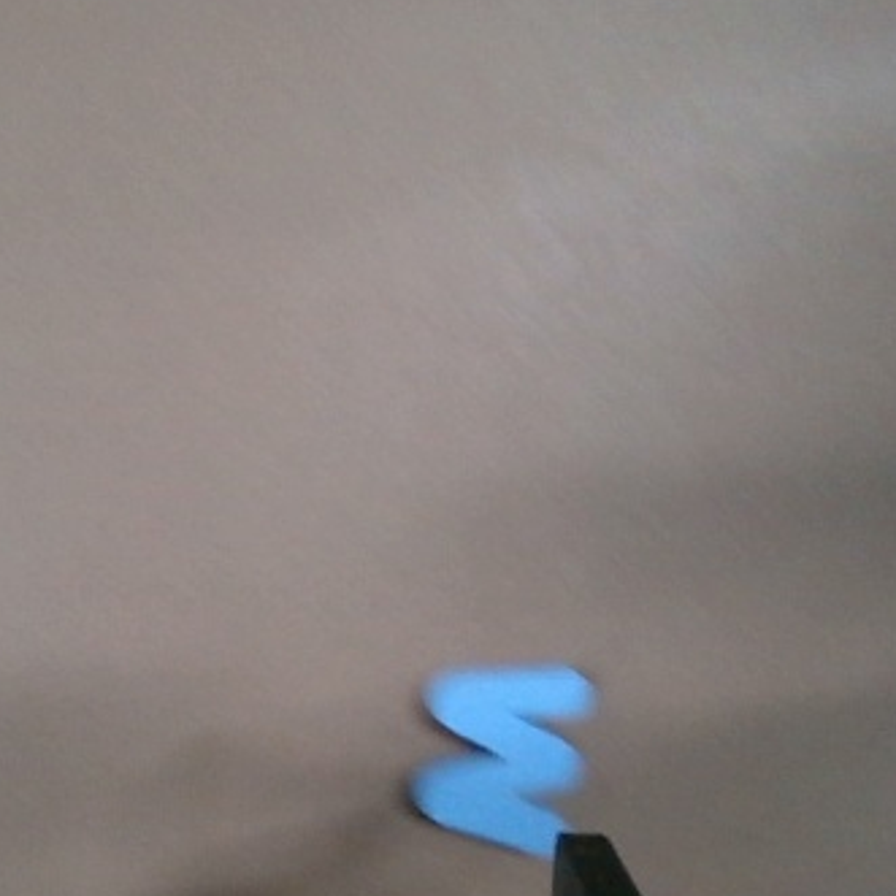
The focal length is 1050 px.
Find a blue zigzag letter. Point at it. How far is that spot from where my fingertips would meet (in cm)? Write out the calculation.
Where the fingertips would meet: at (245, 884), depth ≈ 16.4 cm
Blue zigzag letter: at (475, 794), depth ≈ 21.1 cm
Ahead = object depth - fingertip depth = 21.1 - 16.4 = 4.7 cm
Right of the fingertips ≈ 4.3 cm
Down from the fingertips ≈ -0.1 cm
Total distance = sqrt(ahead^2 + right^2 + down^2) = sqrt(4.7^2 + 4.3^2 + (-0.1)^2) = 6.4 cm
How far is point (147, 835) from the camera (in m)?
0.213
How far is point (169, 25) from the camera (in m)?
0.215
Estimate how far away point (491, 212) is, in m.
0.219
